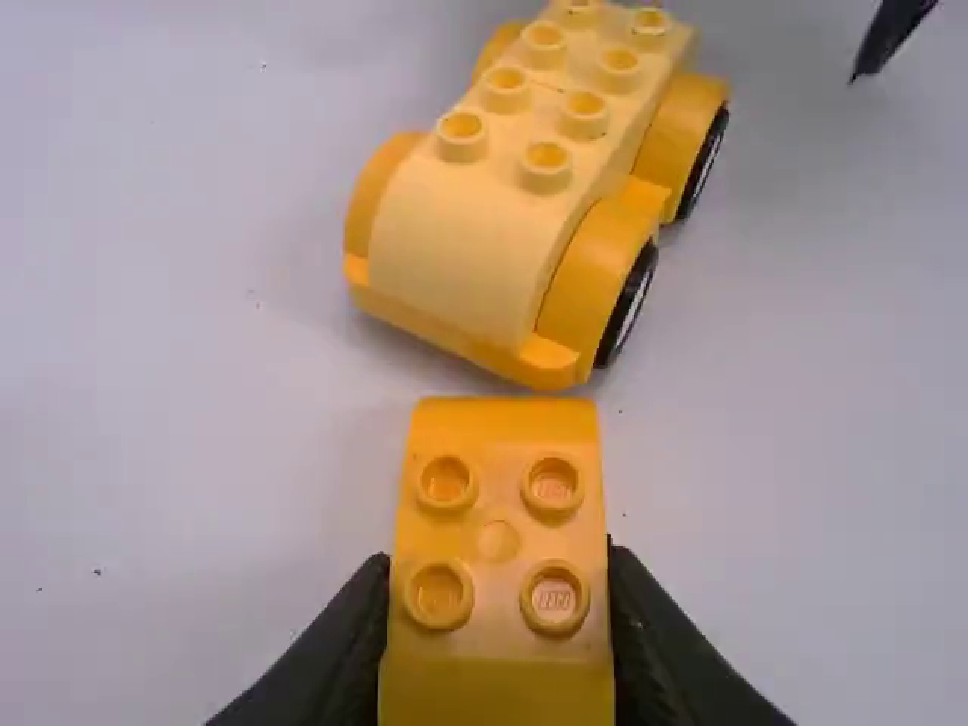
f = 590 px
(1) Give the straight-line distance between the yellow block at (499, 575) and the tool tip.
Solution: approximately 12 millimeters
